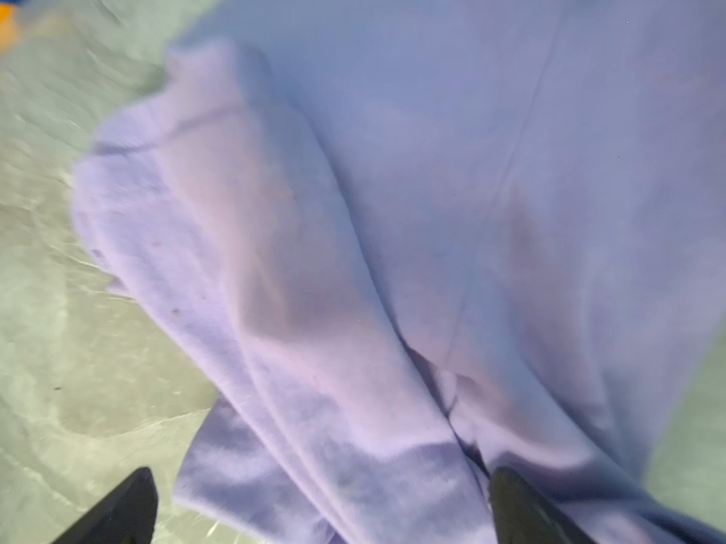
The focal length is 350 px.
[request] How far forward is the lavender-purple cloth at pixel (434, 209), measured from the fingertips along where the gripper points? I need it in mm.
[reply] About 86 mm.
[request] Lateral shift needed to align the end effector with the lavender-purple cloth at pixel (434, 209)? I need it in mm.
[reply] I'd say 50 mm right.
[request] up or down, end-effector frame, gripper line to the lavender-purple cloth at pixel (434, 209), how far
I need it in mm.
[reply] 49 mm up relative to the gripper axis.
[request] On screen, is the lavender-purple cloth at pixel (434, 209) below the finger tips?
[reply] No.
